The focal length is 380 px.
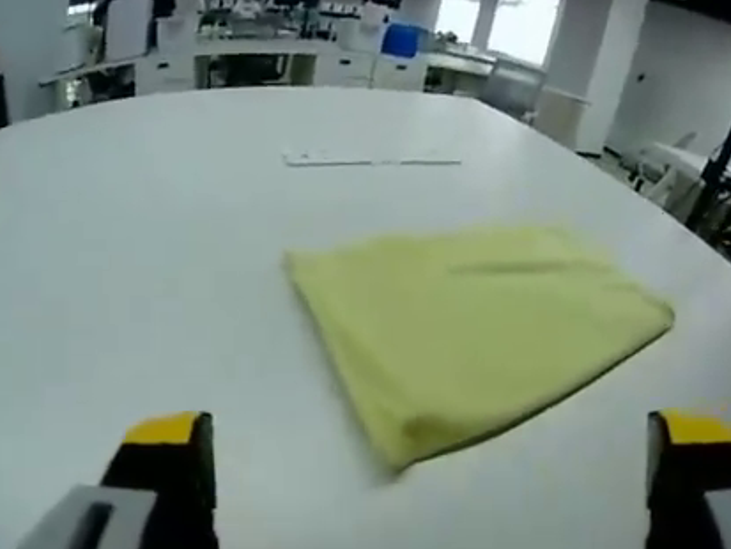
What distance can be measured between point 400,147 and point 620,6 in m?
4.453

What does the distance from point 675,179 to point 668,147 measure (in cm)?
25.4

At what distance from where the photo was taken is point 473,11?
16.670 feet

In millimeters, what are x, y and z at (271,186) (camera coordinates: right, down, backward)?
(-122, -110, -461)

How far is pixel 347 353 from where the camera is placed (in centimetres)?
26.5

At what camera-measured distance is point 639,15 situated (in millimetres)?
2779

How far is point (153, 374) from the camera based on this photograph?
228 millimetres

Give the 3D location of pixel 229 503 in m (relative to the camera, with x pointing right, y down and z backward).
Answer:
(-0.081, 0.126, -0.171)

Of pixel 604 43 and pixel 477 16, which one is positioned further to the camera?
pixel 477 16

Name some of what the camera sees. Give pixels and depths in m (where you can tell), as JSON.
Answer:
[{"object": "folded yellow garment", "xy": [475, 333], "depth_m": 0.294}, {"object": "white table", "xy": [55, 289]}]

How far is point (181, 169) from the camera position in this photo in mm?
482

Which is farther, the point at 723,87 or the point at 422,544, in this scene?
the point at 723,87

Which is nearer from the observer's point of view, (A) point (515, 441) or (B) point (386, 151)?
(A) point (515, 441)

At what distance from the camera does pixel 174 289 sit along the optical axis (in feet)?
0.972

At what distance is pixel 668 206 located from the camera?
1971 millimetres

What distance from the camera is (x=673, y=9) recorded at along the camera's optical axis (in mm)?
2657

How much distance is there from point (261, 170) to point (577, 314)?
0.436m

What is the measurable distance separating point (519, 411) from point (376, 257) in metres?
0.193
